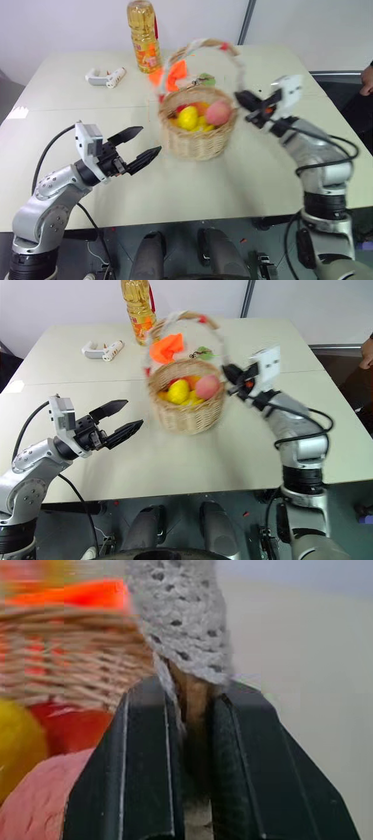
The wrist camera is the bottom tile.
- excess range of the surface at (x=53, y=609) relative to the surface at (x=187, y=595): 16.7 cm
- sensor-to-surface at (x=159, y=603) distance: 7.6 cm
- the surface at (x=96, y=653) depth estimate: 26.0 cm
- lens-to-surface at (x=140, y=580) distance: 7.6 cm
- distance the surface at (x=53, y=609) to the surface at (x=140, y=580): 17.9 cm
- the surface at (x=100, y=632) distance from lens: 25.6 cm
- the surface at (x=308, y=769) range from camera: 6.9 cm
